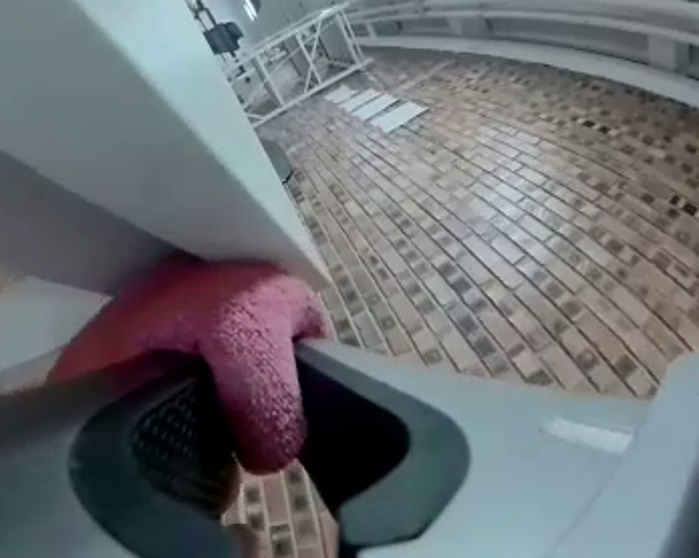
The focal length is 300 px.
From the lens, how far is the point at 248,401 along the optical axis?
0.271ft

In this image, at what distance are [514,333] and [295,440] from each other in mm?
846

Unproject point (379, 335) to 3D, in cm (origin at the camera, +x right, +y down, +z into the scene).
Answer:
(8.8, 16.2, 92.9)

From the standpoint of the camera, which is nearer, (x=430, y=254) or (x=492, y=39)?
(x=430, y=254)

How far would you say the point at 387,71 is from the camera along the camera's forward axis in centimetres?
221.6

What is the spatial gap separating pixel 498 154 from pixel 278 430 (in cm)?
139.5

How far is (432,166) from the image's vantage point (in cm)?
130.6

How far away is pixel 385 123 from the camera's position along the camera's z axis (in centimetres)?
166.8

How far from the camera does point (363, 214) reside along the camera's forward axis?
1.268 metres

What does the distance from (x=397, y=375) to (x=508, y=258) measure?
0.972 metres

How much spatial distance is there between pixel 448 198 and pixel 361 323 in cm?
58.0

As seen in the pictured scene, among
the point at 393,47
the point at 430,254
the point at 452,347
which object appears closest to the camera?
the point at 452,347

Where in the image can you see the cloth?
(228, 333)

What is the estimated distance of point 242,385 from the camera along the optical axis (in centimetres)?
8.2

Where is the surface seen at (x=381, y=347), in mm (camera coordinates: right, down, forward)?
(92, 192, 907)

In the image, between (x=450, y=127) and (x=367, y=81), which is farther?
(x=367, y=81)

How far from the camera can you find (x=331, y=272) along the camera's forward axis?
1.133 meters

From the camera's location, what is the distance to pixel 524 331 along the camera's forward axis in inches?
31.52
